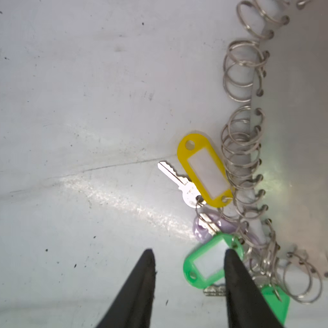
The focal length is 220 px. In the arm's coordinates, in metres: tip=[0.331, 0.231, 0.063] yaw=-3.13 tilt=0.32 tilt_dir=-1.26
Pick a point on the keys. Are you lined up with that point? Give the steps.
Keys: pixel (177, 180)
Going straight down, the gripper lands at: (193, 206)
Offset right in the picture ≈ -0.011 m
Offset up in the picture ≈ 0.016 m
Picture right, in the arm's axes = (cos(yaw), sin(yaw)) = (cos(-3.13), sin(-3.13)) = (-1.000, -0.012)
Picture up, in the arm's axes = (-sin(yaw), cos(yaw)) = (0.012, -1.000)
Move = offset right × picture right + offset up × picture up = -0.011 × (-1.000, -0.012) + 0.016 × (0.012, -1.000) = (0.011, -0.016) m
Goal = tip + move = (0.331, 0.231) + (0.011, -0.016) = (0.342, 0.215) m
Length of the move = √(0.011² + (-0.016)²) = 0.019 m
Lined up (within 0.02 m)? 0.019 < 0.02, so yes
